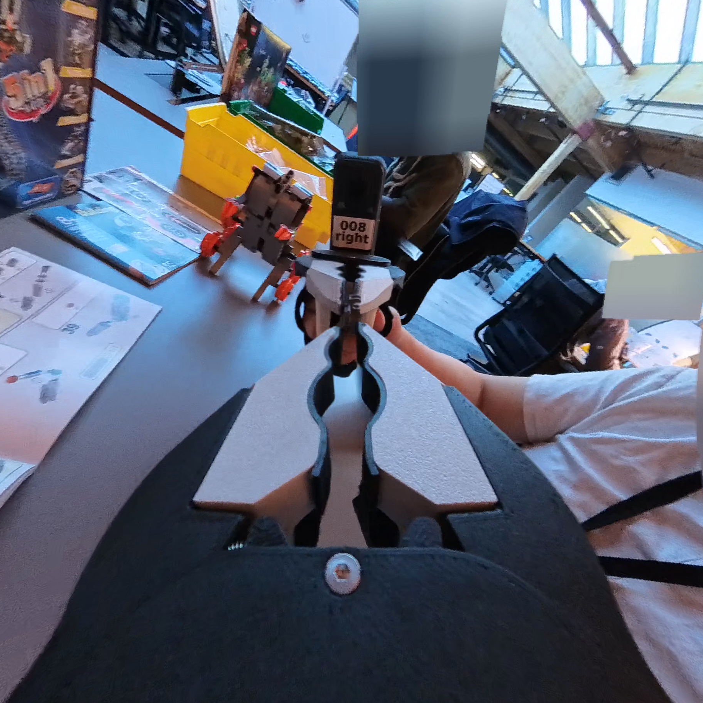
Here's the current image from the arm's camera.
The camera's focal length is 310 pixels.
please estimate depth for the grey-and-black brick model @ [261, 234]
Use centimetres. Looks like 41.0 centimetres.
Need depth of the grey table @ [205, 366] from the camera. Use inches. Somewhere near 12.2 inches.
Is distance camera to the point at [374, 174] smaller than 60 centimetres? yep
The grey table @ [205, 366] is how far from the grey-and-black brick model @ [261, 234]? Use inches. Roughly 7.8 inches in a straight line.
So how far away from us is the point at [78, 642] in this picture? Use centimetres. I'd say 4.6 centimetres.
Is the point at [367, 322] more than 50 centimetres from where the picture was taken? nope
